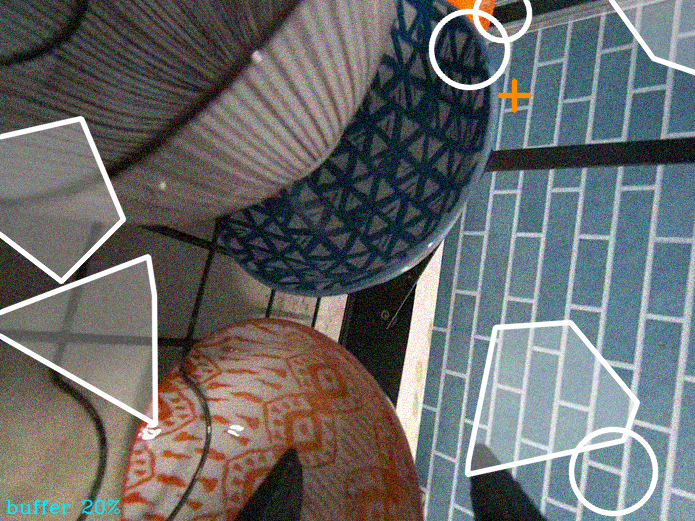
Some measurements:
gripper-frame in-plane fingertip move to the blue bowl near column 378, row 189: 0.00 m to the left, 0.06 m up.
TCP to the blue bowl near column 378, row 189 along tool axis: 0.10 m.
